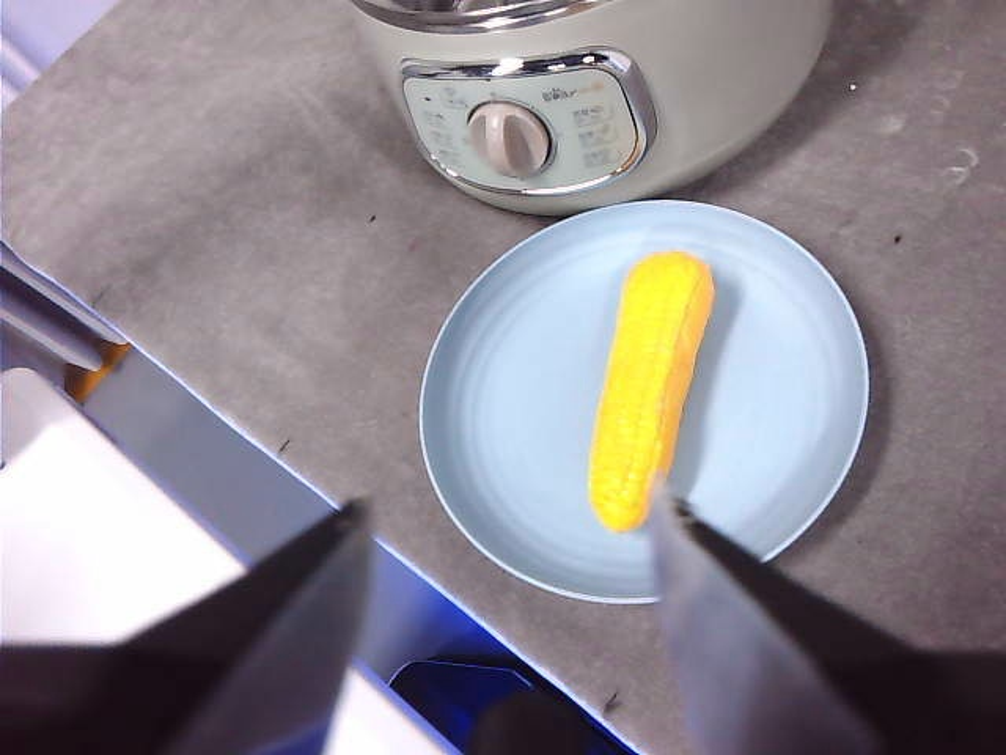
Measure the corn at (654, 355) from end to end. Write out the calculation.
Physical size ≈ 12.9 cm
Endpoints: (618, 531), (676, 252)
Size in the image = √((676 - 618)² + (531 - 252)²) = 285 px
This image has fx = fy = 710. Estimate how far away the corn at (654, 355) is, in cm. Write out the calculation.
Distance from the camera = focal length · physical size / size in the image = 710 · 12.9 / 285 = 32.1 cm
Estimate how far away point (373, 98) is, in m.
0.52
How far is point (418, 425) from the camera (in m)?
0.34
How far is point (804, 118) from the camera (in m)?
0.39
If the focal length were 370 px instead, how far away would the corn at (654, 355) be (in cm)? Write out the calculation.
Distance from the camera = focal length · physical size / size in the image = 370 · 12.9 / 285 = 16.7 cm
